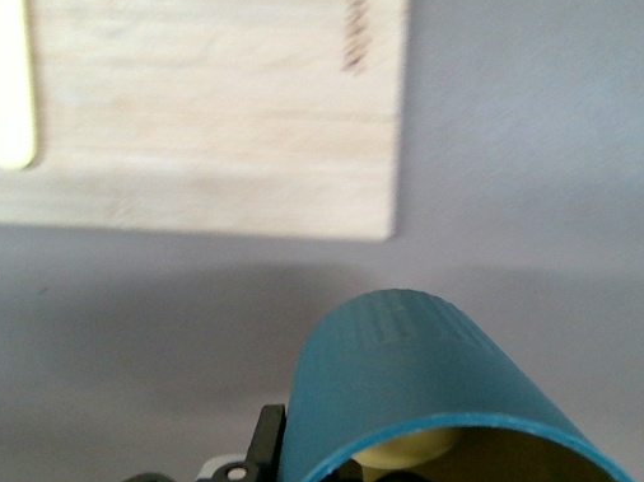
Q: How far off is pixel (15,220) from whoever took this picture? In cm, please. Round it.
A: 26 centimetres
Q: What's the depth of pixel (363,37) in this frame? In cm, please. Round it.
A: 24 centimetres
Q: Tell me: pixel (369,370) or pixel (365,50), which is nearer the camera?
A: Pixel (369,370)
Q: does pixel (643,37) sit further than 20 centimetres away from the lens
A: Yep
